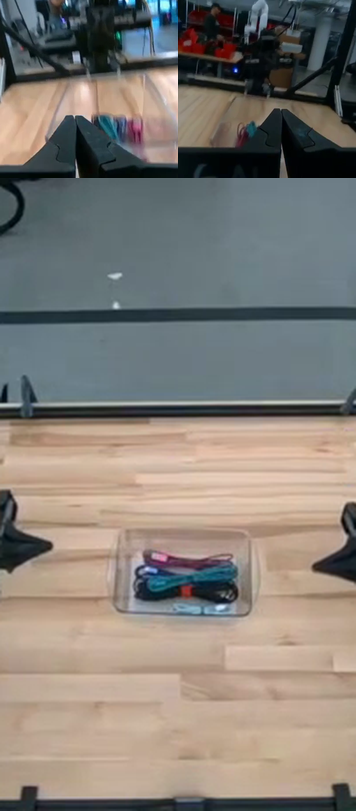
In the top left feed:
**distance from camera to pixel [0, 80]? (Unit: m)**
approximately 0.695 m

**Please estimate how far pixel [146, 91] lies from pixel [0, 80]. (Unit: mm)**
approximately 498 mm

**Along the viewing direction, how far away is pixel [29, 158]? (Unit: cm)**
approximately 36.2 cm

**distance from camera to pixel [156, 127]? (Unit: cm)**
approximately 41.9 cm

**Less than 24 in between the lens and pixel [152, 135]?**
yep

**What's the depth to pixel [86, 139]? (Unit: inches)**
approximately 3.1 in

